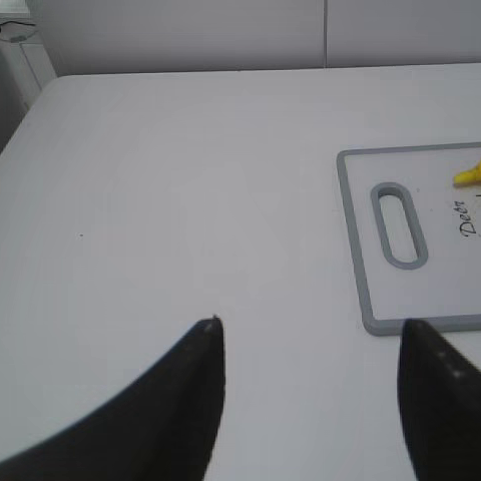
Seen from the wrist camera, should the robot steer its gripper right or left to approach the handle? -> right
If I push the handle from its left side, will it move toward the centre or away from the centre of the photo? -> away from the centre
